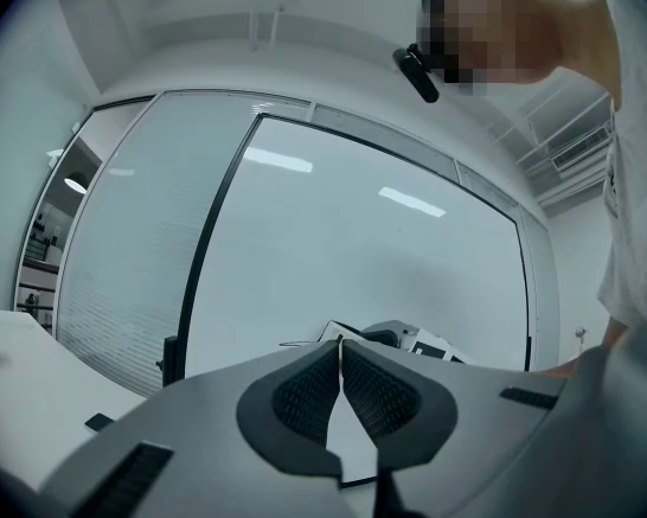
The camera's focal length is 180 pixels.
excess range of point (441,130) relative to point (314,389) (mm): 1044
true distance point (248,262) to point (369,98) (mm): 1435
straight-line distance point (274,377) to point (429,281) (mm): 434
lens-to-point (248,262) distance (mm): 320
